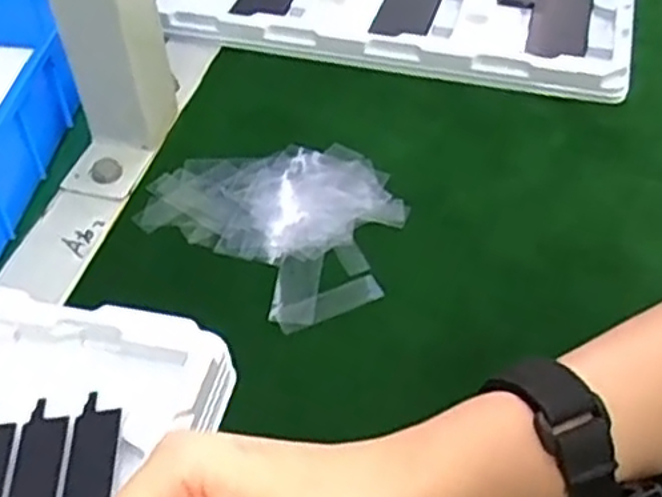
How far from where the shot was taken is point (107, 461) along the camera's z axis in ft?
1.002

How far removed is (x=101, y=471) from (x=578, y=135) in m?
0.319

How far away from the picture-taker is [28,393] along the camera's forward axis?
33.0 centimetres

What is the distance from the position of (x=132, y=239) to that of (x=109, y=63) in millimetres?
96

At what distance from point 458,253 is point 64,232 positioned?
208 mm

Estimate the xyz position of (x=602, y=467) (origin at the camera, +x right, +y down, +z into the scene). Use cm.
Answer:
(9.1, 7.3, 27.1)

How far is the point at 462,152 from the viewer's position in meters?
0.453

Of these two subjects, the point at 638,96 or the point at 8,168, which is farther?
the point at 638,96

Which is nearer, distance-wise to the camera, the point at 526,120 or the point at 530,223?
the point at 530,223

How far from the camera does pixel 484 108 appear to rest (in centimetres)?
48.9

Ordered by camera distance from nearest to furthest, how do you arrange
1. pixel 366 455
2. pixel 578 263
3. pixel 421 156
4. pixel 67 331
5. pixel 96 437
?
pixel 366 455 < pixel 96 437 < pixel 67 331 < pixel 578 263 < pixel 421 156

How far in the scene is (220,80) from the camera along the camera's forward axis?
0.530 meters

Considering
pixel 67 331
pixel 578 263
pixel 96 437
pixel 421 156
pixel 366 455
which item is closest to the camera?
pixel 366 455

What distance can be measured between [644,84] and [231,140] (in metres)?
0.257

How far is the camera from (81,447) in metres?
0.312

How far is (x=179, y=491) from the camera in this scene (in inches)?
9.00

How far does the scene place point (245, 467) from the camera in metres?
0.235

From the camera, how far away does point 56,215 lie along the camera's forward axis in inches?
17.22

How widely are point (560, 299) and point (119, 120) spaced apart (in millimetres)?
260

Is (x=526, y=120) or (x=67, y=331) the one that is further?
(x=526, y=120)

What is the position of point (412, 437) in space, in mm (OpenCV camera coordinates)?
(27, 62, 267)

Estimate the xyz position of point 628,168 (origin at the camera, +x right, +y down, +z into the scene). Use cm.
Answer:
(16.6, -4.5, 44.5)

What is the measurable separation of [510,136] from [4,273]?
0.288 meters
